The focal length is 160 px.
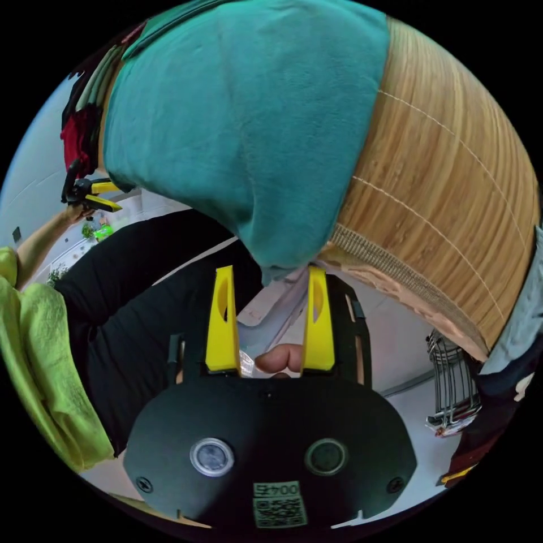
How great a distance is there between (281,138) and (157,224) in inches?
16.91

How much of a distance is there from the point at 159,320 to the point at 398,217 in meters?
0.324

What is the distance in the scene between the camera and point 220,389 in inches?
1.77

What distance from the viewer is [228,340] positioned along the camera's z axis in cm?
6.9

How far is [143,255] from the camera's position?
0.989ft

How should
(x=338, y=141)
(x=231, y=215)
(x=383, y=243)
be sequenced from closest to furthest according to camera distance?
(x=338, y=141) → (x=383, y=243) → (x=231, y=215)

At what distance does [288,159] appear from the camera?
7.6 cm

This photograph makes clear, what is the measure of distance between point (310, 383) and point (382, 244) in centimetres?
9.3

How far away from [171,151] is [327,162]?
0.491 ft

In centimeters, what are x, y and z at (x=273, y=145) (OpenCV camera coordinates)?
(0.0, -7.6, 7.4)

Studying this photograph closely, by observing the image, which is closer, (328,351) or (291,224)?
(328,351)

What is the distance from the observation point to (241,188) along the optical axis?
4.11 inches

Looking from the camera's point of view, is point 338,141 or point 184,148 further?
point 184,148

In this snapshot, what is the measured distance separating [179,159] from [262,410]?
7.49 inches

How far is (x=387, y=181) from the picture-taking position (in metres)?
0.069

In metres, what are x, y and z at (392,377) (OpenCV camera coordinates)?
(0.975, 0.823, 0.891)

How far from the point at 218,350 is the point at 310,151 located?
0.367 feet

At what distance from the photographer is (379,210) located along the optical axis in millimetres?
80

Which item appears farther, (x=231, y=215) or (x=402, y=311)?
(x=402, y=311)

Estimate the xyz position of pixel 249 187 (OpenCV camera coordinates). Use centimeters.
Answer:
(-1.7, -6.3, 10.2)

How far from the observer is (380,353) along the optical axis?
2.750ft

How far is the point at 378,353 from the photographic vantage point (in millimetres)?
846

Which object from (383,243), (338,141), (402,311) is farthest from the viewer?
(402,311)
